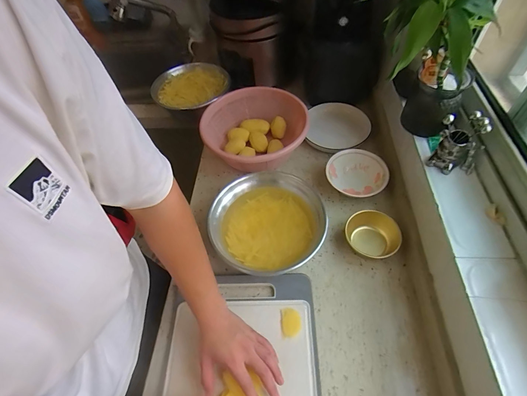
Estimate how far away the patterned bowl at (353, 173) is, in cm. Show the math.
Opposite edges: (325, 172), (389, 172)
Real span: about 16.7 cm
Span in pixels = 389 - 325 = 64 px
Focal length: about 290 px
Distance from the camera = focal length * real span / span in pixels = 290 * 16.7 / 64 = 75.7 cm
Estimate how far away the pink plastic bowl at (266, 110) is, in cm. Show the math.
Opposite edges: (199, 129), (308, 129)
Real span: about 30.8 cm
Span in pixels = 308 - 199 = 109 px
Distance from the camera = focal length * real span / span in pixels = 290 * 30.8 / 109 = 81.9 cm
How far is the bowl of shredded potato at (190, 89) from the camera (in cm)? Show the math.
Opposite edges: (150, 92), (229, 82)
Real span: about 26.0 cm
Span in pixels = sqrt((229 - 150)^2 + (92 - 82)^2) = 80 px
Distance from the camera = focal length * real span / span in pixels = 290 * 26.0 / 80 = 94.2 cm
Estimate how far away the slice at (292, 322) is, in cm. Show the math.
Opposite edges: (291, 307), (291, 337)
Real span: about 6.0 cm
Span in pixels = 337 - 307 = 30 px
Distance from the camera = focal length * real span / span in pixels = 290 * 6.0 / 30 = 58.0 cm
